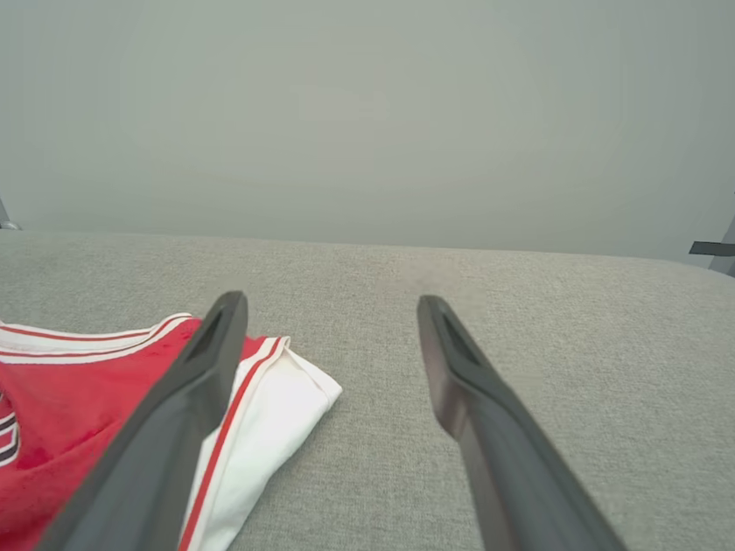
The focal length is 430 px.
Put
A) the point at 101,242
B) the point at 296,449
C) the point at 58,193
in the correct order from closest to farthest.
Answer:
the point at 296,449
the point at 101,242
the point at 58,193

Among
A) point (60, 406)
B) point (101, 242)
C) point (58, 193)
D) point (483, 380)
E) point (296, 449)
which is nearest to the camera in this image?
point (483, 380)

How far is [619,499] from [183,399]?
227mm

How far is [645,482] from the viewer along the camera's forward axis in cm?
22.7

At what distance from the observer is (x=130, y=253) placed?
400 mm

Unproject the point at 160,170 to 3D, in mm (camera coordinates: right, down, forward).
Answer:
(-326, -165, 638)

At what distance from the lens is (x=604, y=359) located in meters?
0.304

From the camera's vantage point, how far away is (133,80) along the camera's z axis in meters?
0.567

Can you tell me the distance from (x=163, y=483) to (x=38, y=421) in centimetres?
14.6

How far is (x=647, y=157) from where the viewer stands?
58.4 cm

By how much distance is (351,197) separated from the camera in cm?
63.8

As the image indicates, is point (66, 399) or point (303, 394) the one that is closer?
point (66, 399)

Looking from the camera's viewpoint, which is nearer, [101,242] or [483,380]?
[483,380]

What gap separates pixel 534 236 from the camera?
653 mm

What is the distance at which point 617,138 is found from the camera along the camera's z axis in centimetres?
57.2

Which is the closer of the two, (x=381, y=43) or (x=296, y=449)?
(x=296, y=449)

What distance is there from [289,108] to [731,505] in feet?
1.863

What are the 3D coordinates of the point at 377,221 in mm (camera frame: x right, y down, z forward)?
(15, -82, 657)

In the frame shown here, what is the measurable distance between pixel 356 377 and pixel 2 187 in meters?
0.799

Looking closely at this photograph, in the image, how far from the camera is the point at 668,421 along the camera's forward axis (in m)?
0.263

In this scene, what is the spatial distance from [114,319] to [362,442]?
21.0 cm

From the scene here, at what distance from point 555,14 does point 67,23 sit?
63.0 centimetres

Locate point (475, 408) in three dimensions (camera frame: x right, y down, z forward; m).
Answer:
(0.019, 0.023, 0.078)
